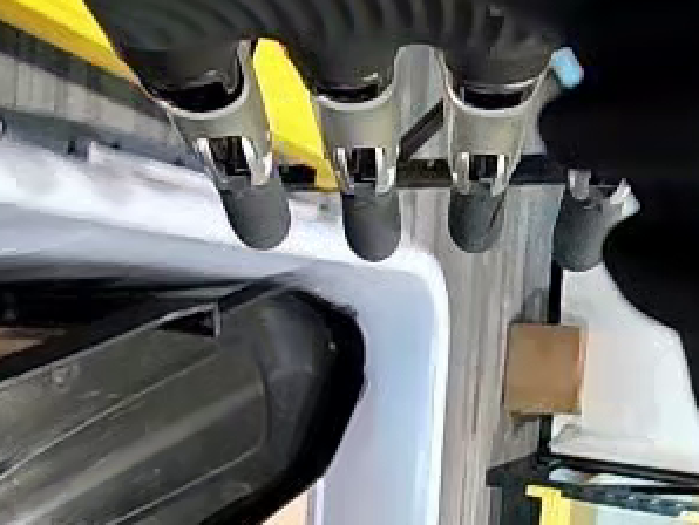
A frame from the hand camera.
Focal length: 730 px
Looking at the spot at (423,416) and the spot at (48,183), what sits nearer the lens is the spot at (48,183).
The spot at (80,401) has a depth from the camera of 306 mm.
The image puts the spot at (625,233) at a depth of 69 mm.
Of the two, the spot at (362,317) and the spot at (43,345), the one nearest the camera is the spot at (43,345).
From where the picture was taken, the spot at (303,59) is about 118 mm away.
